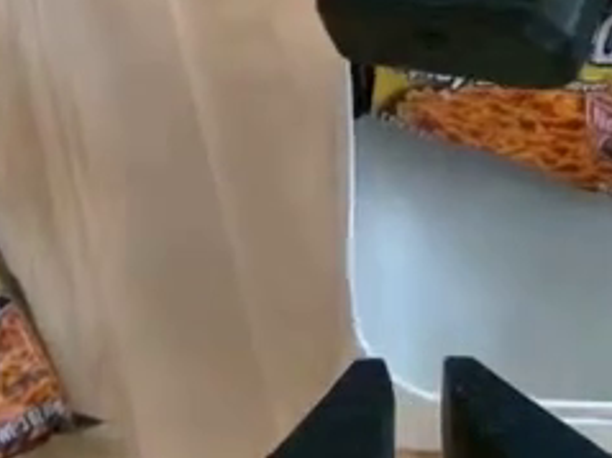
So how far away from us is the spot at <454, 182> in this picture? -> Around 33.9cm.
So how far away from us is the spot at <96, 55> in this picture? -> Around 36.0cm.
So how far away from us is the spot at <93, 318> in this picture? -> Around 30.1cm.
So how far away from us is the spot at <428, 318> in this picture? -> Around 31.0cm.
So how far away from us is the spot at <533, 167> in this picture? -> Around 32.5cm.
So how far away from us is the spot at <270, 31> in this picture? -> Around 37.6cm.
